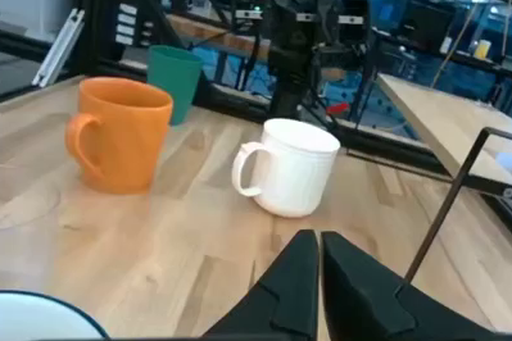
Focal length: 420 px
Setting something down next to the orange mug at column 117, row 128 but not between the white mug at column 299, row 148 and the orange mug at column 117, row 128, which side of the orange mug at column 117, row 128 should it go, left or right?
Left.
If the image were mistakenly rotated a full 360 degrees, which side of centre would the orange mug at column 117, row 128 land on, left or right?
Left.
